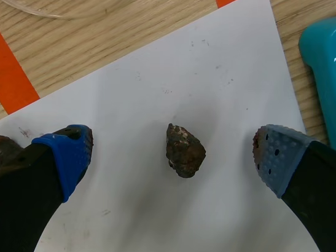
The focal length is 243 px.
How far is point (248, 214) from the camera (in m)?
0.142
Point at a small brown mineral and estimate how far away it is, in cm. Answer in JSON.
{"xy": [186, 149], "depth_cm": 11.1}
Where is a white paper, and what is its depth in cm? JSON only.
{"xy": [212, 74], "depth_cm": 11.8}
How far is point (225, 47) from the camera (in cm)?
11.4
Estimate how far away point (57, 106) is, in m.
0.123
